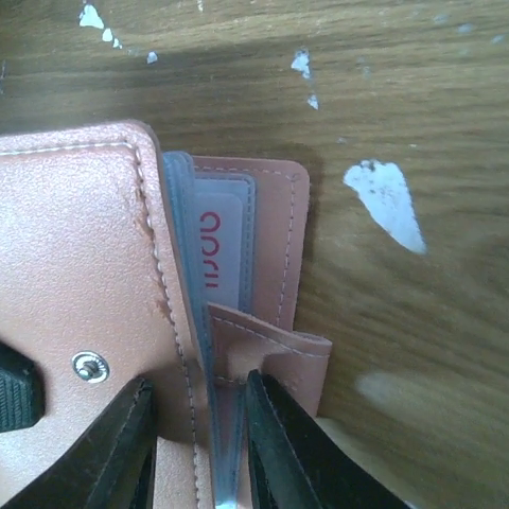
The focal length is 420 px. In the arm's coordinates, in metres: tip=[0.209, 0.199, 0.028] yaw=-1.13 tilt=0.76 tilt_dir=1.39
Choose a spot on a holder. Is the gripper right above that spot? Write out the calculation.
Holder: pixel (41, 266)
Where the gripper would land: (203, 398)
Gap right in the image ~ -0.020 m
Gap up in the image ~ 0.031 m
Image right, in the arm's axes = (cos(yaw), sin(yaw)) = (cos(-1.13), sin(-1.13)) = (0.427, -0.904)
Image up, in the arm's axes = (-sin(yaw), cos(yaw)) = (0.904, 0.427)
Move = gap right * image right + gap up * image up = -0.020 * (0.427, -0.904) + 0.031 * (0.904, 0.427) = (0.019, 0.031) m
Goal = tip + move = (0.209, 0.199) + (0.019, 0.031) = (0.228, 0.230) m
Distance to move = sqrt(0.019**2 + 0.031**2) = 0.036 m
Lined up (within 0.02 m)? 0.036 >= 0.02, so no
